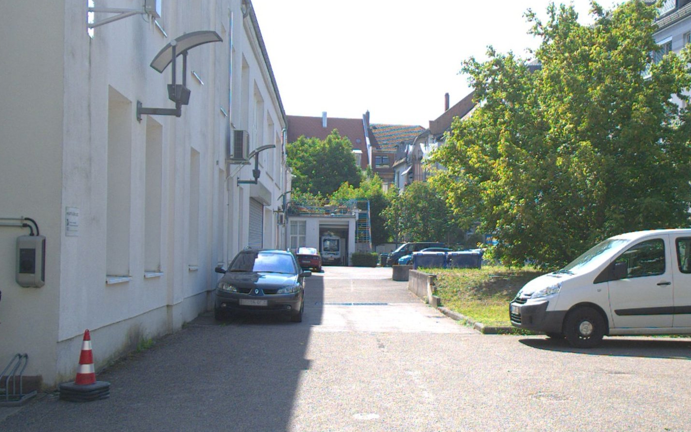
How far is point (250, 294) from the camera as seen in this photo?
50.3 feet

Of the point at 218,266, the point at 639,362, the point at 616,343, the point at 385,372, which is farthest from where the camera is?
the point at 218,266

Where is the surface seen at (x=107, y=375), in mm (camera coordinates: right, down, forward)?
(-2641, 1697, 8843)

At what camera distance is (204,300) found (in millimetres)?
17182

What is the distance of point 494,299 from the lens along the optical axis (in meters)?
19.9

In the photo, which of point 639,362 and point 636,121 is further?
point 636,121

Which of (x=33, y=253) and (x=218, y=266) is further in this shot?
(x=218, y=266)

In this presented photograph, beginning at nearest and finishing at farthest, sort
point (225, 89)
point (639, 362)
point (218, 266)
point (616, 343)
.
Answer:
point (639, 362)
point (616, 343)
point (218, 266)
point (225, 89)

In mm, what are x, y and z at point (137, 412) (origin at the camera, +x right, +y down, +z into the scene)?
(-1813, 1637, 6897)

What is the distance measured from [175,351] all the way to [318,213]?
64705 mm

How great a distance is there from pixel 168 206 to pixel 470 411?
7559mm

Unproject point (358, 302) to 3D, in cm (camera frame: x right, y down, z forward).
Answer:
(38, 239, 2245)

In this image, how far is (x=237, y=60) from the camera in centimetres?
2281

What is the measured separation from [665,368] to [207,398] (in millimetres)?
5902

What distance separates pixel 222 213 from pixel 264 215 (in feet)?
47.3

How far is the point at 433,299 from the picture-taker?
2176 cm

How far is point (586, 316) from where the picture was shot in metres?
12.4

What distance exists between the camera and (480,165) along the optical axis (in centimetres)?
2263

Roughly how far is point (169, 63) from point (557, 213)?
14319 millimetres

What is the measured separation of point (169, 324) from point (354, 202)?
6235 centimetres

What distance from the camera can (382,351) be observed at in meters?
11.4

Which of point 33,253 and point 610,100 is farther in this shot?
point 610,100

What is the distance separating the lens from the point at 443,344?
40.5ft
